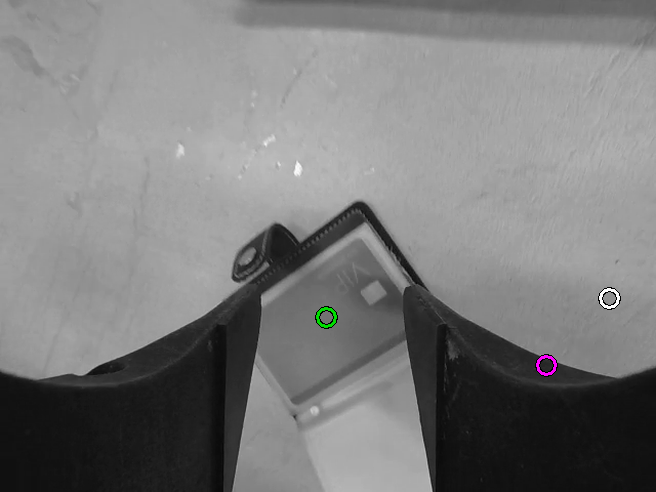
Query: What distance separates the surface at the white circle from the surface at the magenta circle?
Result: 5.0 inches.
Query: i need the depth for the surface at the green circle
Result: 8.1 inches.
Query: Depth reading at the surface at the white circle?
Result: 6.9 inches.
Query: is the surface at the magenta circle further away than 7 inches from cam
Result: No.
